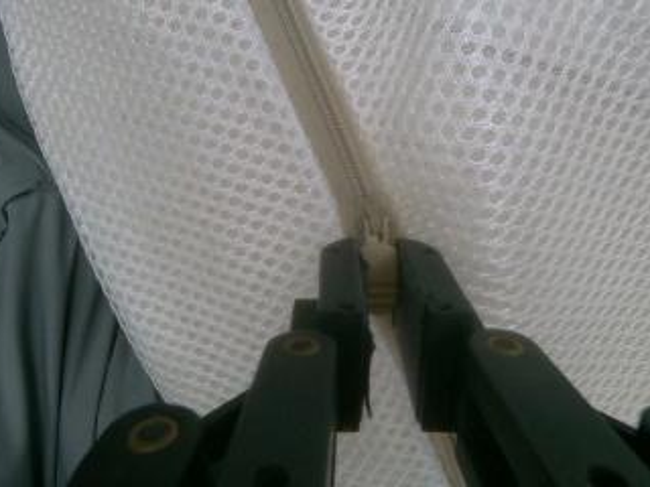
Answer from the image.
<question>Identify whichever of the surface at (648, 185) and the surface at (244, 80) lies farther from the camera.
[1] the surface at (244, 80) [2] the surface at (648, 185)</question>
<answer>2</answer>
<question>Which is nearer in depth, the surface at (273, 376) or the surface at (220, 360)?
[1] the surface at (273, 376) [2] the surface at (220, 360)</question>
<answer>1</answer>
<question>What's the camera's distance to the zipper seen at (321, 92)?
[1] 9 cm [2] 5 cm [3] 40 cm [4] 19 cm</question>
<answer>1</answer>
<question>Estimate how far the surface at (244, 80) lies from the surface at (648, 185) in the physical scene.
[1] 7 cm [2] 12 cm</question>
<answer>2</answer>
<question>Looking at this photo, what's the depth of the surface at (21, 433)?
[1] 21 cm [2] 8 cm [3] 13 cm [4] 34 cm</question>
<answer>1</answer>
<question>Let me check the distance from the surface at (110, 84) to the surface at (21, 433).
[1] 29 cm [2] 19 cm</question>
<answer>2</answer>
<question>Is the surface at (110, 84) less than 6.6 cm out from the lens?
[1] Yes [2] No</question>
<answer>2</answer>
